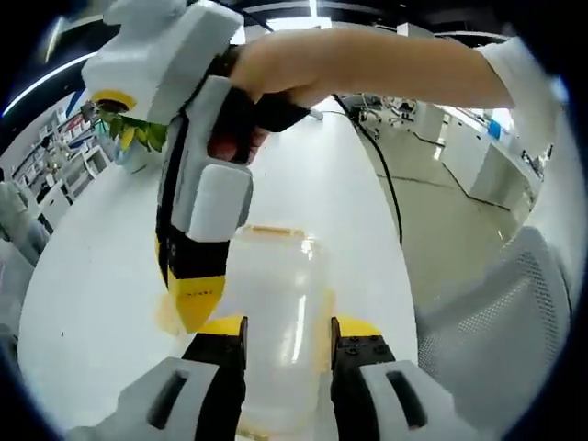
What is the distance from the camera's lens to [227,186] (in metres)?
0.074

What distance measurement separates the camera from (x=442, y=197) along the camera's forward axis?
1508 millimetres

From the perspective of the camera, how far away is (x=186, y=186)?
69 millimetres

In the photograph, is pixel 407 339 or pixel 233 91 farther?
pixel 407 339

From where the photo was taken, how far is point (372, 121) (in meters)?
2.852

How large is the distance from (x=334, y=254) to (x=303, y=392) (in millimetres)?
170

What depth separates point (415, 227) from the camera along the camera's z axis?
51.02 inches

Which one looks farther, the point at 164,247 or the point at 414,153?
the point at 414,153

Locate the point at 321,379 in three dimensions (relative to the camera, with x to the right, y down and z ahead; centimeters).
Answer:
(2.8, 14.8, 14.4)

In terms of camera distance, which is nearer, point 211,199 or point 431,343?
point 211,199

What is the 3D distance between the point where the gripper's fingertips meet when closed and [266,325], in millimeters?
86

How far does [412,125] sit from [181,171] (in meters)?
3.594

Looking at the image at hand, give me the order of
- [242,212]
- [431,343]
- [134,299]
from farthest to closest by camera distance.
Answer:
[134,299] > [431,343] > [242,212]

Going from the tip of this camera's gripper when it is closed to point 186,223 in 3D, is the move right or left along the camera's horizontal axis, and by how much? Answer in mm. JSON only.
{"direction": "left", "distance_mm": 41}

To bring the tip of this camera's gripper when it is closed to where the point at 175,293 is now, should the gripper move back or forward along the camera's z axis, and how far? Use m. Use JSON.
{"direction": "back", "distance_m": 0.045}

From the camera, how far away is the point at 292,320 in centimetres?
19.1

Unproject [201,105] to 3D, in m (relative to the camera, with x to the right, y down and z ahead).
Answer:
(-0.036, -0.049, 0.061)

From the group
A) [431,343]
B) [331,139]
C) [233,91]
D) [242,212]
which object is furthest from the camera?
[331,139]

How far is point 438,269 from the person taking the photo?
1035mm

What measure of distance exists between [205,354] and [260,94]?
0.379 feet

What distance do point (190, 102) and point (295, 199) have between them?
262 millimetres

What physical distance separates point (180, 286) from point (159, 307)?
185 millimetres

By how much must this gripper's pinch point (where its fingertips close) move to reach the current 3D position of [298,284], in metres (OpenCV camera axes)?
(0.010, 0.016, 0.096)

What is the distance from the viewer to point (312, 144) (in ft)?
1.562

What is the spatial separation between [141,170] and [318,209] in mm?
601

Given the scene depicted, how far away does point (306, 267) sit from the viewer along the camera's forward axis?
235 millimetres

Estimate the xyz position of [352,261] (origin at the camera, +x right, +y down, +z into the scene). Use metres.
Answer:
(0.077, 0.043, 0.237)
